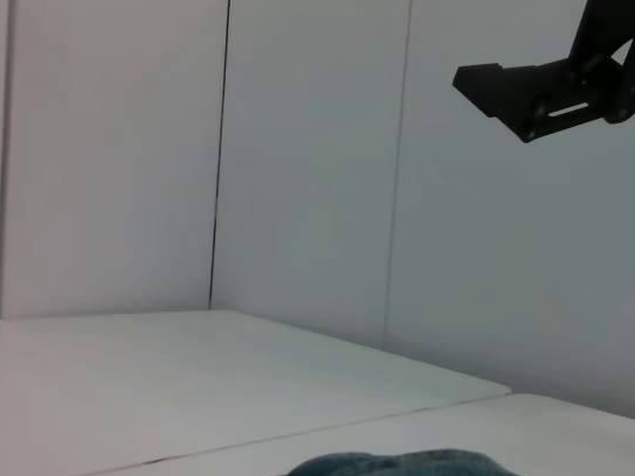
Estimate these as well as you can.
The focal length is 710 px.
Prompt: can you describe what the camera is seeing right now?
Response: the view looks across a plain, pale work surface with tall panels standing behind it. a dark mechanical part pokes in from the upper right, and the top of something soft-looking shows at the bottom edge. the rest of the surface looks empty.

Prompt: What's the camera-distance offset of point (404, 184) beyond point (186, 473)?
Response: 53.5 cm.

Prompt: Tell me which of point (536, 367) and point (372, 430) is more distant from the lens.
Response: Point (536, 367).

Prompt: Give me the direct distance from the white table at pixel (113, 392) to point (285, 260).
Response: 54.0 cm.

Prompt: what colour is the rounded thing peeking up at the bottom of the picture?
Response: it's a muted blue-green, kind of teal.

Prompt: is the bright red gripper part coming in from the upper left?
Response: no, the part up there is black and it comes in from the upper right.

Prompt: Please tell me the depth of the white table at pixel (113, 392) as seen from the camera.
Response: 67.7 cm.

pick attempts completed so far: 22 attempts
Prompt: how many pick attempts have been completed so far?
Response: 22 attempts have been completed so far.

